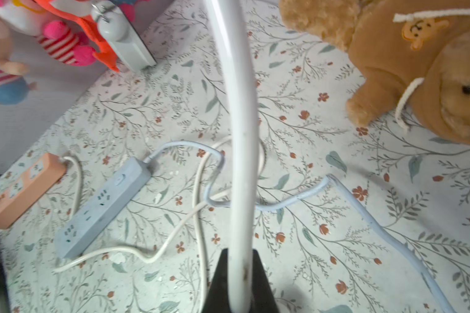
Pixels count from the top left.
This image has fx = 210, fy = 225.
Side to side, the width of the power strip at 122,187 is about 0.051 metres.
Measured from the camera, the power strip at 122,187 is 0.340 metres away.
